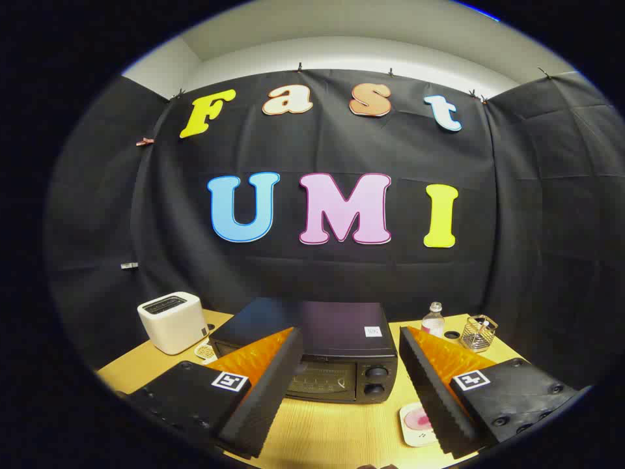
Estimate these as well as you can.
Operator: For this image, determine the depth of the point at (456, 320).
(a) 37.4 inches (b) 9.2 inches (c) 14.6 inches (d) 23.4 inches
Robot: (d) 23.4 inches
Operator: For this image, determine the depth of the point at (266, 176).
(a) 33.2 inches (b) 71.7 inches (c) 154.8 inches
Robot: (a) 33.2 inches
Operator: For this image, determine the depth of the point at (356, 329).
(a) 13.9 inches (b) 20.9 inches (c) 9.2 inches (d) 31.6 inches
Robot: (a) 13.9 inches
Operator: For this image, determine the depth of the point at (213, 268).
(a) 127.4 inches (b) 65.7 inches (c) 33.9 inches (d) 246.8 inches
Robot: (c) 33.9 inches
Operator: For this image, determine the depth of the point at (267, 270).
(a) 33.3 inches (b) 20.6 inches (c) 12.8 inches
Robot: (a) 33.3 inches
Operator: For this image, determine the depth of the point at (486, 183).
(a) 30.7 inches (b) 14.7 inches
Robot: (a) 30.7 inches
